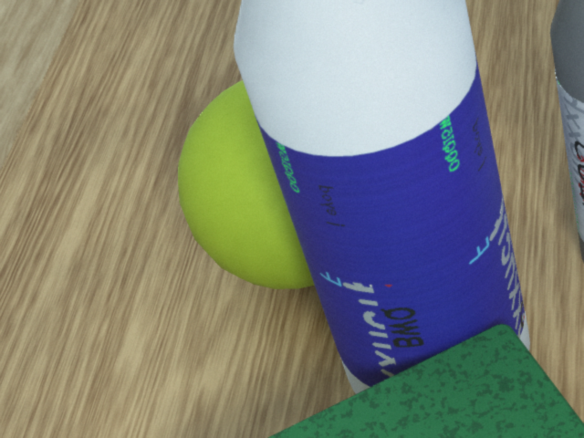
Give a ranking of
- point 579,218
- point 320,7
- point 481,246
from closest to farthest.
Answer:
point 320,7, point 481,246, point 579,218

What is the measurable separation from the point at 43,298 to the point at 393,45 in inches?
9.29

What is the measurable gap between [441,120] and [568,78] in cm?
6.5

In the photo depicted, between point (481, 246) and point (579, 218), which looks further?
point (579, 218)

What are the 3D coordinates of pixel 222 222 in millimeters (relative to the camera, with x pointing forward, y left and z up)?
(444, 24, -1)

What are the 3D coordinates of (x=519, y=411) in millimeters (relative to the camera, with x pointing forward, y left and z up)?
(375, -65, -55)

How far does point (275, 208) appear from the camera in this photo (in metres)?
0.436

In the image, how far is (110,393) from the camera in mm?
472

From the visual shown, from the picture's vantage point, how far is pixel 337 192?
35.8 cm

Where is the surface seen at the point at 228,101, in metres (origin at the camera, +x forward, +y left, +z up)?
(0.457, 0.022, 0.041)

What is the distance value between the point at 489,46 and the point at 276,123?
23.0 cm

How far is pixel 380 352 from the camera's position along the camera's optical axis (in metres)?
0.406

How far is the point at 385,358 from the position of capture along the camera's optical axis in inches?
16.03

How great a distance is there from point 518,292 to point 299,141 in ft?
0.358

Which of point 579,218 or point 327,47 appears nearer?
point 327,47

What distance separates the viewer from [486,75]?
21.44 inches

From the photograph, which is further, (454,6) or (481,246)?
(481,246)

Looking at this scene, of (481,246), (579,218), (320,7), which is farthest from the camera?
(579,218)

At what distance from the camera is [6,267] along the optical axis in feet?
1.752

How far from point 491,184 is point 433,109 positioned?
0.151 feet

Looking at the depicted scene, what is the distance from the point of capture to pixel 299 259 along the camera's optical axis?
0.446 m

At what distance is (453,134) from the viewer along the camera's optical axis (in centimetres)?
35.3

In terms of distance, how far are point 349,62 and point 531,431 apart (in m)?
0.119
